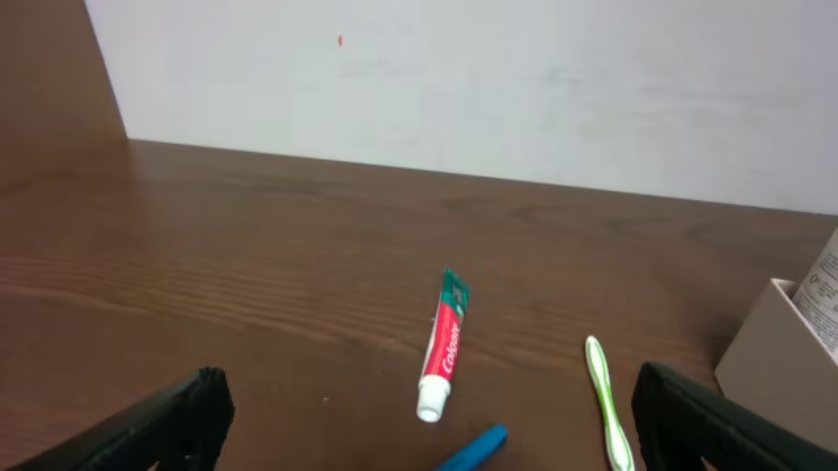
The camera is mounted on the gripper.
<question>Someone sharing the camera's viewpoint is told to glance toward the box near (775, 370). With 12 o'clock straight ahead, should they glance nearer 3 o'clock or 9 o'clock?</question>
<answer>3 o'clock</answer>
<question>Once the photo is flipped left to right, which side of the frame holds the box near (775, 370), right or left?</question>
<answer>Left</answer>
